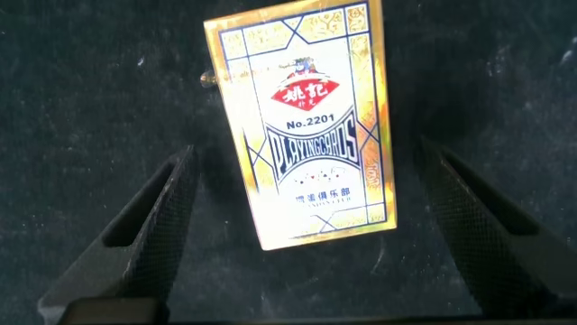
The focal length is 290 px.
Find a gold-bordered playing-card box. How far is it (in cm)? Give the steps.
Position in the image: (306, 122)
Endpoints: (232, 135), (388, 107)
Apparent span = √((388 - 232)² + (135 - 107)²) = 158 px
Physical span ≈ 6.0 cm
Depth = focal length × physical span / apparent span = 290 × 6.0 / 158 = 11.0 cm
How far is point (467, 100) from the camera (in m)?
0.128
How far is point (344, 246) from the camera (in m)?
0.153
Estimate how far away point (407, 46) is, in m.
0.120
